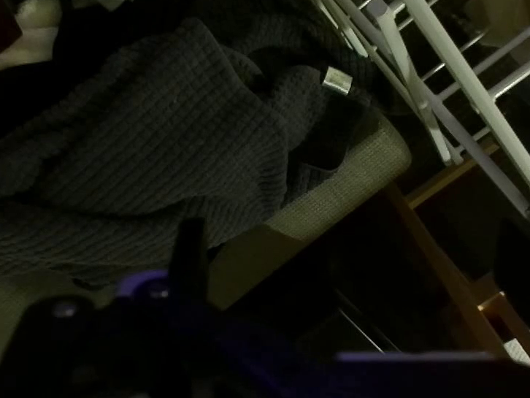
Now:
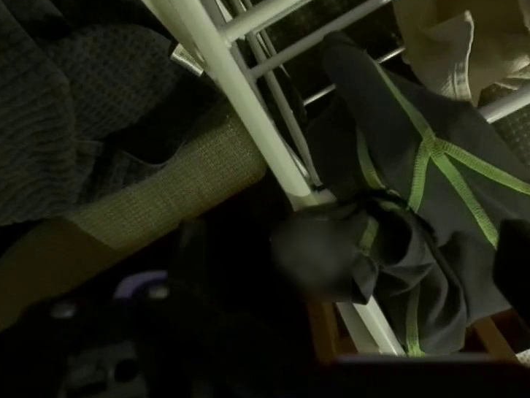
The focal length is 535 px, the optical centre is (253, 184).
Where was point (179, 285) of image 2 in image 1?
on the gripper
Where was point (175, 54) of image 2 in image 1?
[325, 81]
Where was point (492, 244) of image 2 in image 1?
out of view
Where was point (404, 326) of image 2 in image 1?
out of view
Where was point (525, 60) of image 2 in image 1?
out of view
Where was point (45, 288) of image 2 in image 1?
[247, 279]
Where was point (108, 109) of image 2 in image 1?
[291, 134]
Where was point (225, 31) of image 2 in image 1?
[493, 94]
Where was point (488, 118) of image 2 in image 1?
out of view
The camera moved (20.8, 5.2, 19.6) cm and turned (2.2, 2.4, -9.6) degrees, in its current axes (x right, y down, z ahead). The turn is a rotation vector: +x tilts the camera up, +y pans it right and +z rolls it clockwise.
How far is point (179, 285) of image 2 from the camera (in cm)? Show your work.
Same point in image 1: it moves with the camera, so can't triangulate
Depth ≈ 12.0 cm
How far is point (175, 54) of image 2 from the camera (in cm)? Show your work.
Same point in image 1: (325, 81)
Lens distortion: small
With the camera's turn undone = (325, 81) rotated by (-2.2, -2.4, 9.6) degrees = (316, 114)
Disparity in x = 316 − 175 = 141 px
Pixels from centre = 316 − 253 = 63 px
Depth = (focal length × move right − pixels from centre × move ahead) ÷ disparity = (535 × 20.8 − 63 × 19.6) ÷ 141 = (11128 − 1234.8) ÷ 141 = 9893.2 ÷ 141 = 70.2 cm
